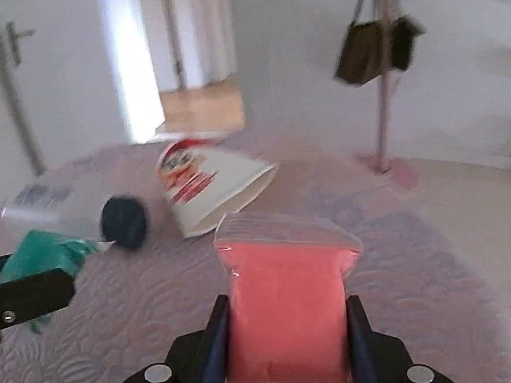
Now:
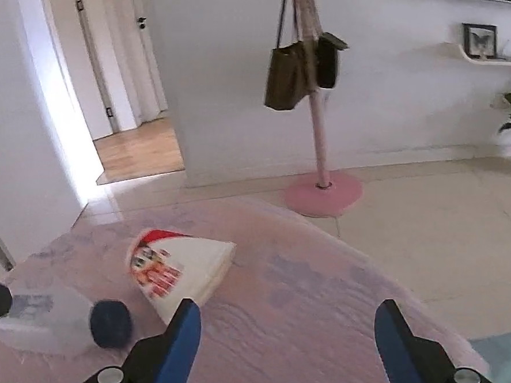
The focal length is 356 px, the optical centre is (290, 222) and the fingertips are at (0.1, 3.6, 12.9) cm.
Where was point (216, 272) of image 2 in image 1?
[250, 188]
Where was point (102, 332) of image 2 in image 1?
[112, 227]
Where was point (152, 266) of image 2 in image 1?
[183, 170]
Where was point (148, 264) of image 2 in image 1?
[180, 167]
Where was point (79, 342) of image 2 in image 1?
[85, 233]
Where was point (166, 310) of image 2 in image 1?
[188, 220]
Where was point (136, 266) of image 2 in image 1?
[167, 170]
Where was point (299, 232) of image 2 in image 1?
[350, 170]
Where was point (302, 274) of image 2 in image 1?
[344, 208]
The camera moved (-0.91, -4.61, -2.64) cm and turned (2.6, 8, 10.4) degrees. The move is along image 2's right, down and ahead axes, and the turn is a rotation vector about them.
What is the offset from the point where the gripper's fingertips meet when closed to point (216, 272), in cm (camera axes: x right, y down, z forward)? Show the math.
Same point in image 1: (250, 188)
Lens distortion: small
Corrected for the turn = (250, 188) rotated by (-2.6, -8, -10.4) degrees = (195, 216)
Shift in y = 216 − 272 = -56 px
Pixels from centre = 216 − 222 = -6 px
Depth = (focal length × move down − pixels from centre × move ahead) ÷ shift = (356 × (-4.61) − (-6) × (-2.64)) ÷ (-56) = (-1641.16 − 15.84) ÷ (-56) = -1657 ÷ (-56) = 29.6 cm
Right of the camera ≈ -6.3 cm
Down from the camera ≈ 4.2 cm
Offset = (right, down, depth) − fingertips = (-6.3, 4.2, 29.6) − (0.1, 3.6, 12.9) = (-6.4, 0.6, 16.7) cm
Would closing now pinch that exact spot? no
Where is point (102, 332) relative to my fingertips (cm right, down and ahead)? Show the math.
Same point in image 1: (112, 227)
Lens distortion: too large to triangulate
Depth by eye ≈ 23.6 cm
Right of the camera ≈ -14.4 cm
Down from the camera ≈ 8.4 cm
Offset = (right, down, depth) − fingertips = (-14.4, 8.4, 23.6) − (0.1, 3.6, 12.9) = (-14.5, 4.8, 10.7) cm
Would closing now pinch that exact spot? no
